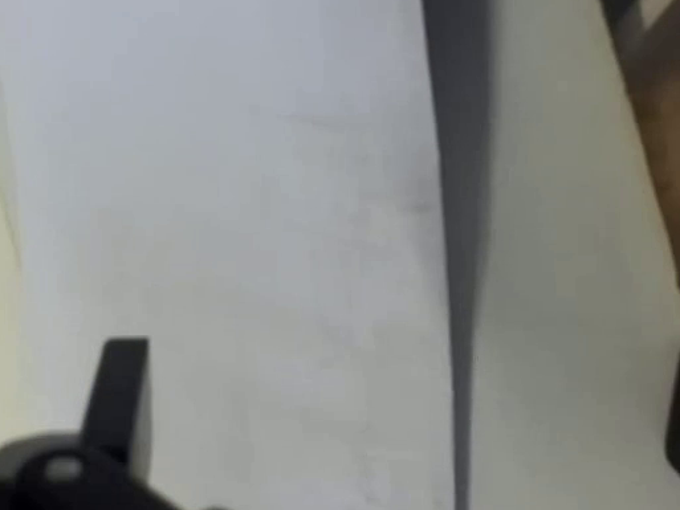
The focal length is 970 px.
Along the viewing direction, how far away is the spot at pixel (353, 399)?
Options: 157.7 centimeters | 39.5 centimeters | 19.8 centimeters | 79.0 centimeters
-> 19.8 centimeters
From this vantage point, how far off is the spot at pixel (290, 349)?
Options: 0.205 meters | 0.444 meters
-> 0.205 meters
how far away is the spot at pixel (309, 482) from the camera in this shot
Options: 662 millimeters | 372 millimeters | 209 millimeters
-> 209 millimeters
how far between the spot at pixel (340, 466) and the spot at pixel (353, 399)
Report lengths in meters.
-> 0.016 meters
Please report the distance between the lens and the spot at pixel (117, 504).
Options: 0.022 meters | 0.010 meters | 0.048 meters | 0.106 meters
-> 0.106 meters
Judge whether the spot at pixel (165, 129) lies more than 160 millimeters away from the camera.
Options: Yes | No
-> Yes
